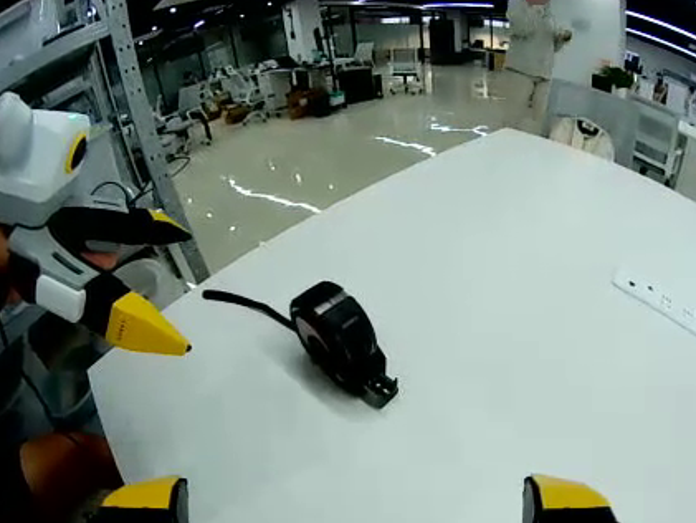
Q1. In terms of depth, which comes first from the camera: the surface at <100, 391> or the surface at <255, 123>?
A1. The surface at <100, 391>

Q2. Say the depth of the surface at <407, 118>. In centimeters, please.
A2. Approx. 398.2 cm

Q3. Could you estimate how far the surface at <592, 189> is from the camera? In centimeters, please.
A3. Approx. 60.5 cm

